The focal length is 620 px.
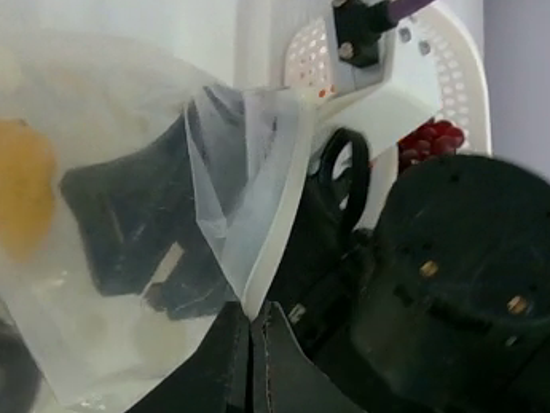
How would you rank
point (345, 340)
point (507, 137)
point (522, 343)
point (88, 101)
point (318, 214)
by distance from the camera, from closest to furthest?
point (522, 343), point (345, 340), point (318, 214), point (88, 101), point (507, 137)

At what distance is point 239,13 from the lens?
0.494 metres

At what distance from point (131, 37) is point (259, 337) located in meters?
0.335

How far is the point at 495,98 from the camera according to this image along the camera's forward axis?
869mm

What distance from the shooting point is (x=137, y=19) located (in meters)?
0.417

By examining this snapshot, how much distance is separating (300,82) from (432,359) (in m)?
0.359

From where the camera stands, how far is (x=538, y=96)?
83.2cm

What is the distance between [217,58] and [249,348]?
0.385m

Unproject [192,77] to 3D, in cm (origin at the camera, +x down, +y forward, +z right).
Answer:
(-9.2, 44.7, -6.0)

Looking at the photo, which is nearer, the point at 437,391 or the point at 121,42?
the point at 437,391

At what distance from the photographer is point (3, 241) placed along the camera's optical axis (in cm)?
30.9

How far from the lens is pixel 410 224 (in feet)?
0.530

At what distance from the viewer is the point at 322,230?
9.10 inches

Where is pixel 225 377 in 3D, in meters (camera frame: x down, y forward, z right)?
(0.027, 0.097, -0.008)

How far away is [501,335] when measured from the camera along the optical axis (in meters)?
0.149

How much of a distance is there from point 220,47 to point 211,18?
2.2cm

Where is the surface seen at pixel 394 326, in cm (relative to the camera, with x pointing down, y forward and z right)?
(3.1, 16.3, 3.1)

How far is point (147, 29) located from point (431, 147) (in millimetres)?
269

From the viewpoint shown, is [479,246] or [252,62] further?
[252,62]

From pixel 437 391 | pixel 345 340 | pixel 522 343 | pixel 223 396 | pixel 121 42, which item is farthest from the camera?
pixel 121 42

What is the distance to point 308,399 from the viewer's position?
8.9cm

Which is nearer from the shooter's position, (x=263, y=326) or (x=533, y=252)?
(x=263, y=326)

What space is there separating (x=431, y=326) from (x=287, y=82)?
14.97 inches
